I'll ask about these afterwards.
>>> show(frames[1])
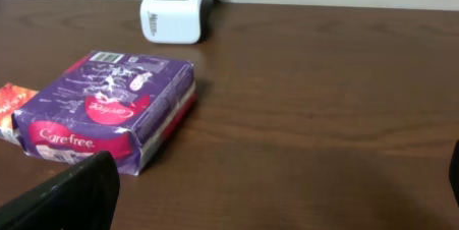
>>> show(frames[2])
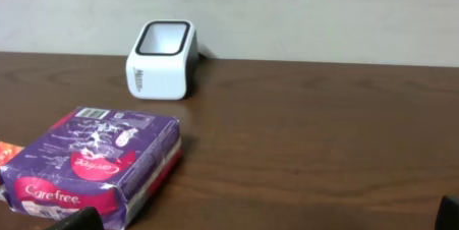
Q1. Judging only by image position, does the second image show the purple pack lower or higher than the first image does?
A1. lower

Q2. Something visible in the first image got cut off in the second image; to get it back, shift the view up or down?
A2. down

